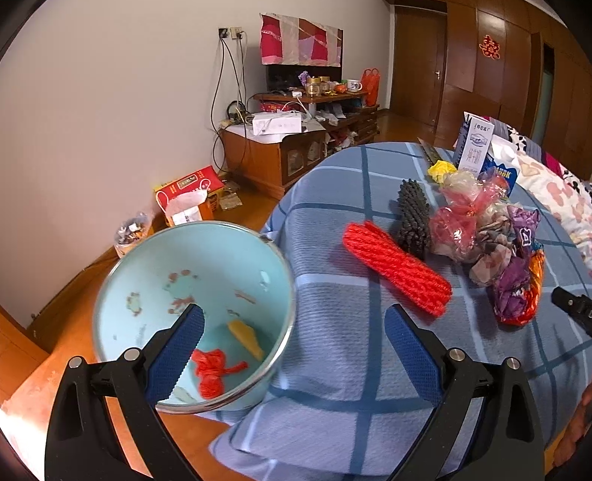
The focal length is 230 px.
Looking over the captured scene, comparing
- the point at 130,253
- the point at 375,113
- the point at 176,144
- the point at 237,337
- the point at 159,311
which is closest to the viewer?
the point at 130,253

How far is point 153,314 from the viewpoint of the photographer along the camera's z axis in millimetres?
273

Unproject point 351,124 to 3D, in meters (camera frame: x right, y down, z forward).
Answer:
(0.432, -0.907, 1.626)

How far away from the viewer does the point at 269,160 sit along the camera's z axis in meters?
1.18

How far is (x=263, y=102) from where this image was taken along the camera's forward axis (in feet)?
4.37

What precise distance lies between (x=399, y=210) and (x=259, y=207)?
1.10 m

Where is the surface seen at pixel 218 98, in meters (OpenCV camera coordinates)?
(-0.460, -0.849, 1.147)

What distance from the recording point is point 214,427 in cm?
53.0

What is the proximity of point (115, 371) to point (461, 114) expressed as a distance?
360.1 cm

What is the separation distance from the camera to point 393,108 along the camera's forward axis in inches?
129.07

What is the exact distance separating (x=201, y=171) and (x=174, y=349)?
1218 millimetres

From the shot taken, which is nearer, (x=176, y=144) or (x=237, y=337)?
(x=237, y=337)

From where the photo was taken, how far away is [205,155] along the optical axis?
4.180ft

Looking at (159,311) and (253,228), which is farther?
(253,228)

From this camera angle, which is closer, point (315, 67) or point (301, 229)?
point (301, 229)

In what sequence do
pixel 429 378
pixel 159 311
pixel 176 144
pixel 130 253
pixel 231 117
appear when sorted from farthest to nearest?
pixel 231 117, pixel 176 144, pixel 159 311, pixel 130 253, pixel 429 378

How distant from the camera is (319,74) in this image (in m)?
1.45

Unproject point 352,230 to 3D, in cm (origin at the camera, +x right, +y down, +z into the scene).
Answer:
(4.7, -0.8, 18.9)

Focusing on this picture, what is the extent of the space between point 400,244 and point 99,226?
4.321 ft

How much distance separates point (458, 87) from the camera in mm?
1998

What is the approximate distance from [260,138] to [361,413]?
1.18 metres

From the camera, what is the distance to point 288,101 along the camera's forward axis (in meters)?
1.22

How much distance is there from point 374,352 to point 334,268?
0.269 ft
